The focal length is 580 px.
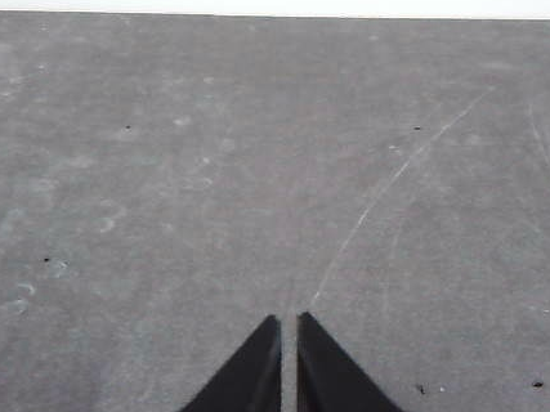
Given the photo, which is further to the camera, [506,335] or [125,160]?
[125,160]

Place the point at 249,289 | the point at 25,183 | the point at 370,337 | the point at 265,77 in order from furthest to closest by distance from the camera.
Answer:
the point at 265,77 > the point at 25,183 > the point at 249,289 > the point at 370,337

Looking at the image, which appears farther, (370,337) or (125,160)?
(125,160)

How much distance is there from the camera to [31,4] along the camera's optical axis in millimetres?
688

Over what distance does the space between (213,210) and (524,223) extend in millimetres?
196

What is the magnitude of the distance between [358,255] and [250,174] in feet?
0.354

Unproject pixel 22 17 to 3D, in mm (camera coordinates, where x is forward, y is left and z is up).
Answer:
(671, 289, 217)

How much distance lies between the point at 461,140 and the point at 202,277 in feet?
0.813

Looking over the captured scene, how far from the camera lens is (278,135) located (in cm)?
45.1

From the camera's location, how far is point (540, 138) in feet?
1.504

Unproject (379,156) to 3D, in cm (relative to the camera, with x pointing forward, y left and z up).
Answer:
(42.8, -7.7, 3.7)

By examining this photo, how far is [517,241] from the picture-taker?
34.7 cm

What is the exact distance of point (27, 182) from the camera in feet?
1.268

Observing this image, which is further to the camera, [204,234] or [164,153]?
[164,153]

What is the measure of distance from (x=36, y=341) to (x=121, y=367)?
0.044 m

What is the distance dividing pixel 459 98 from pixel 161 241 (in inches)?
12.46

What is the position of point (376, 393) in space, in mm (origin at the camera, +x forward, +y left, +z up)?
(88, -15, -28)

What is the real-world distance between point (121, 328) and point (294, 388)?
0.292ft

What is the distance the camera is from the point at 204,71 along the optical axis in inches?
21.89

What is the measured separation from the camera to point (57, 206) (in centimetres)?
36.5

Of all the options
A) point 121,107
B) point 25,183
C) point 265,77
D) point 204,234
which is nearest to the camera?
point 204,234

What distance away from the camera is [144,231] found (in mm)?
347

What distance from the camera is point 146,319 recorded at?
0.288m
